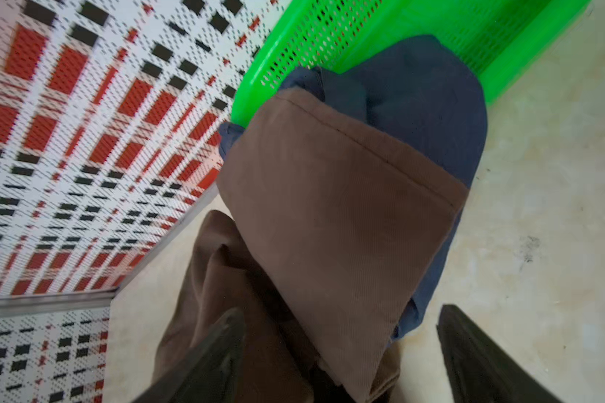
- Robot, is the green basket located at (494, 16) under 20 inches from your finger tips?
= yes
